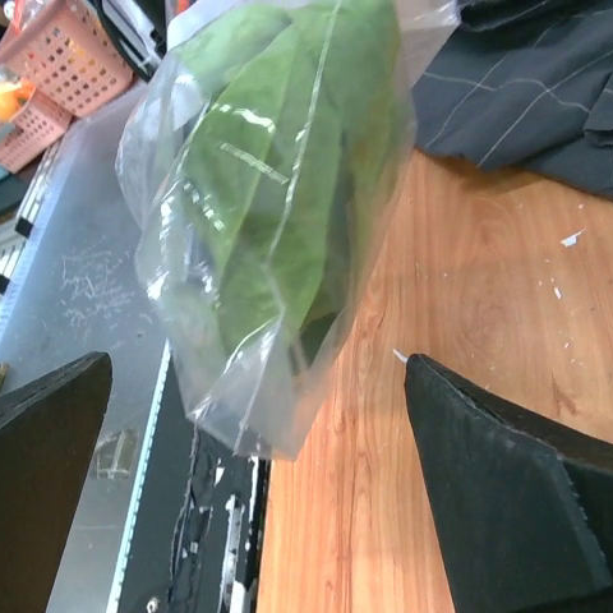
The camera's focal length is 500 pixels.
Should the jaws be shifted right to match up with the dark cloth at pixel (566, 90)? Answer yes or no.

Yes

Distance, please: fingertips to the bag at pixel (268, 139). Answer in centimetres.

6.5 cm

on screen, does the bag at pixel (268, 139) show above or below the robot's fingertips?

Above

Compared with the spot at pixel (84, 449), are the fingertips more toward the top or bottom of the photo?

Top

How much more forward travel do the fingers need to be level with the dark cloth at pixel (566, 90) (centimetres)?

26.3 cm

